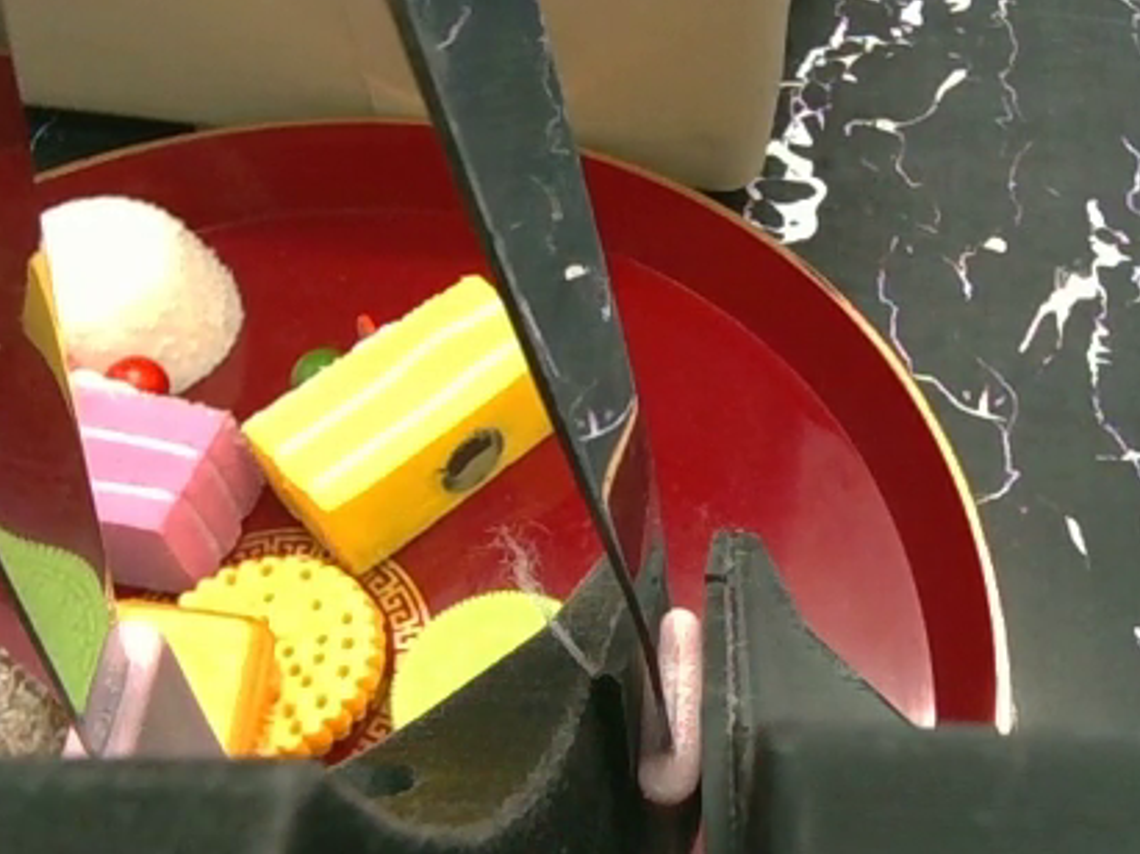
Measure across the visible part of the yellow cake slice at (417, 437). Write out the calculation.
Physical size ≈ 4.0 cm
Edge pixels: (355, 348), (460, 498)
Size in pixels = sqrt((460 - 355)^2 + (498 - 348)^2) = 183 px
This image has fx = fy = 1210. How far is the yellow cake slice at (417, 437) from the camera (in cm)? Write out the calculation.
Depth = focal length * physical size / size in pixels = 1210 * 4.0 / 183 = 26.4 cm
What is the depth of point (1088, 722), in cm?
25.1
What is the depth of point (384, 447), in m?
0.25
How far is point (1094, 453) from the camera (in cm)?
29.3
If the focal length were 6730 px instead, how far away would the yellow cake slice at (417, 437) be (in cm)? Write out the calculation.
Depth = focal length * physical size / size in pixels = 6730 * 4.0 / 183 = 147.1 cm
